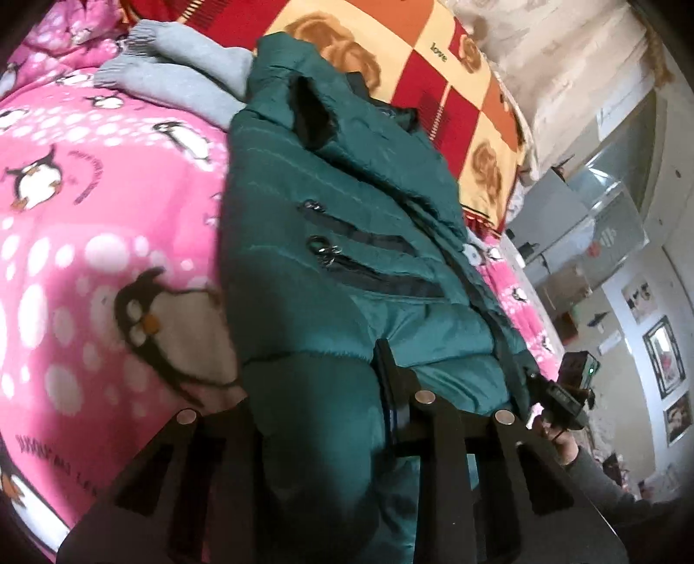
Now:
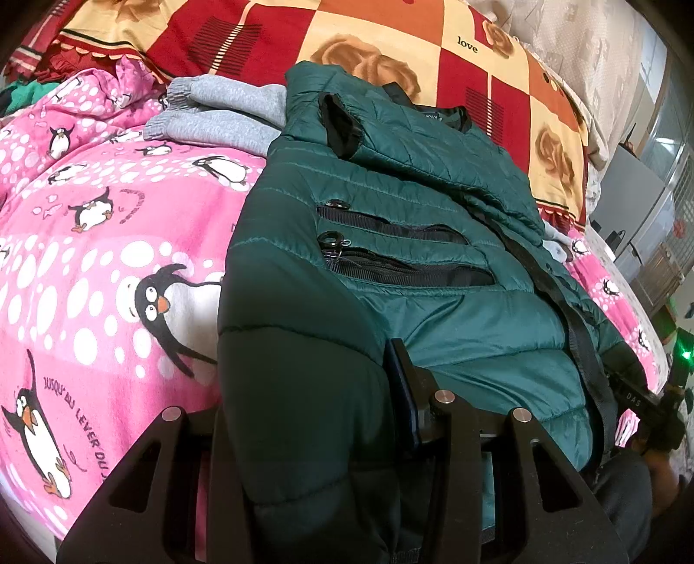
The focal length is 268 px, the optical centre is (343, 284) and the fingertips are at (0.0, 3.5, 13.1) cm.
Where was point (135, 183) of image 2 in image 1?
[85, 144]
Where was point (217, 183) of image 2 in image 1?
[183, 158]
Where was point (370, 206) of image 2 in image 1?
[338, 208]
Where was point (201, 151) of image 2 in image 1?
[157, 111]
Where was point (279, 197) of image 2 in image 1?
[269, 196]
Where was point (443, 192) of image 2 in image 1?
[390, 196]
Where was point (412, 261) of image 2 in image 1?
[380, 271]
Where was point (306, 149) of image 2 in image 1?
[276, 134]
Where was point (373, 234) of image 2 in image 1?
[346, 240]
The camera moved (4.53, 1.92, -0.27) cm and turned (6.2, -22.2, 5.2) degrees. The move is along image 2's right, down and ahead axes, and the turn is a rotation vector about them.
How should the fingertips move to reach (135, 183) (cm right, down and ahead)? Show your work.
In image 1: (85, 144)
Lens distortion: too large to triangulate
Depth ~ 14.9 cm
Right of the camera ~ -16.1 cm
Down from the camera ~ -7.8 cm
From the fingertips = (right, down, depth) - fingertips = (-16.1, -7.8, 14.9) - (0.0, 3.5, 13.1) = (-16.1, -11.3, 1.8) cm
Would the fingertips close on that exact spot? no
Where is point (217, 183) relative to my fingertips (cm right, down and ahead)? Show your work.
In image 1: (183, 158)
Lens distortion: too large to triangulate
Depth ~ 17.1 cm
Right of the camera ~ -9.2 cm
Down from the camera ~ -7.4 cm
From the fingertips = (right, down, depth) - fingertips = (-9.2, -7.4, 17.1) - (0.0, 3.5, 13.1) = (-9.2, -10.9, 4.0) cm
Would the fingertips close on that exact spot? no
